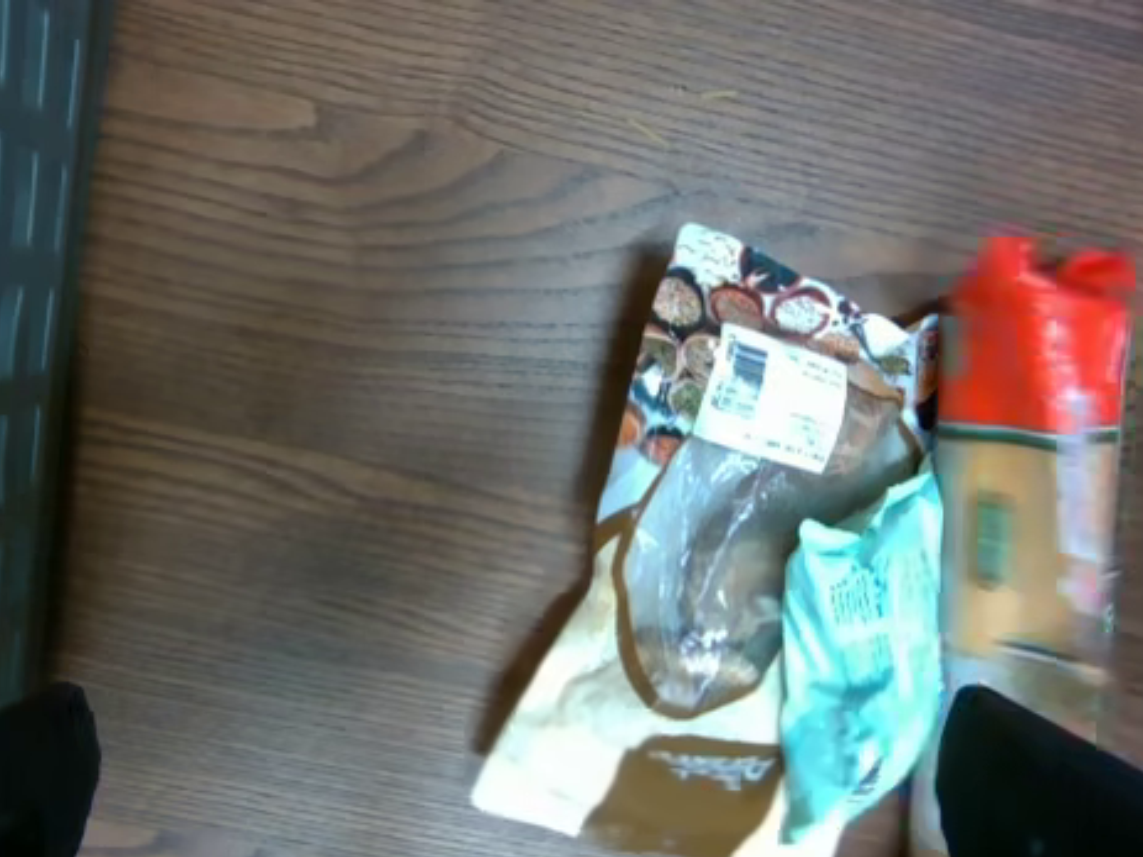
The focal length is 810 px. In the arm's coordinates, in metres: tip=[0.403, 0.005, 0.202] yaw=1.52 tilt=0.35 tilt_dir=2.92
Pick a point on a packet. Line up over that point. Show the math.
Packet: pixel (1038, 319)
Spot straight below the gripper: (471, 475)
Offset right in the image ≈ 0.181 m
Offset up in the image ≈ 0.058 m
Image right, in the arm's axes = (cos(yaw), sin(yaw)) = (cos(1.52), sin(1.52)) = (0.051, 0.999)
Image up, in the arm's axes = (-sin(yaw), cos(yaw)) = (-0.999, 0.051)
Move = offset right · image right + offset up · image up = 0.181 · (0.051, 0.999) + 0.058 · (-0.999, 0.051) = (-0.049, 0.184) m
Target = tip + move = (0.403, 0.005) + (-0.049, 0.184) = (0.354, 0.189) m
Distance to move = √((-0.049)² + 0.184²) = 0.190 m
Lined up already (within 0.02 m)? 0.190 ≥ 0.02, so no
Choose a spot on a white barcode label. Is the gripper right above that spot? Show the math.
White barcode label: pixel (776, 386)
Spot straight below the gripper: (471, 475)
Offset right in the image ≈ 0.103 m
Offset up in the image ≈ 0.035 m
Image right, in the arm's axes = (cos(yaw), sin(yaw)) = (cos(1.52), sin(1.52)) = (0.051, 0.999)
Image up, in the arm's axes = (-sin(yaw), cos(yaw)) = (-0.999, 0.051)
Move = offset right · image right + offset up · image up = 0.103 · (0.051, 0.999) + 0.035 · (-0.999, 0.051) = (-0.030, 0.105) m
Target = tip + move = (0.403, 0.005) + (-0.030, 0.105) = (0.373, 0.110) m
Distance to move = √((-0.030)² + 0.105²) = 0.109 m
Lined up (within 0.02 m)? 0.109 ≥ 0.02, so no
